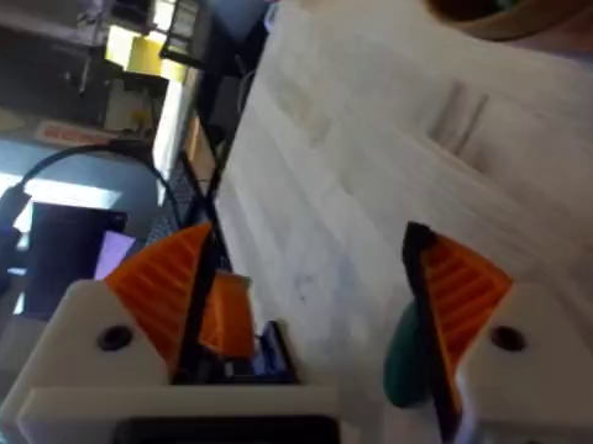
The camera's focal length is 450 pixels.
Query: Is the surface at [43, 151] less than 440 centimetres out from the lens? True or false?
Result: true
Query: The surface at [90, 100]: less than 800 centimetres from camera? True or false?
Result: true
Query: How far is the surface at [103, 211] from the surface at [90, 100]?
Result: 386.6 centimetres
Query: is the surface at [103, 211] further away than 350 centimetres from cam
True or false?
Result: false
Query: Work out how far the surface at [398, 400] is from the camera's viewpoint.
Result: 31.2 centimetres
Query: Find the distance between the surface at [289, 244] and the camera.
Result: 57.0 centimetres
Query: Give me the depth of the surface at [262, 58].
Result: 80.5 centimetres
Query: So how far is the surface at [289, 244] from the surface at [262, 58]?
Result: 40.3 centimetres
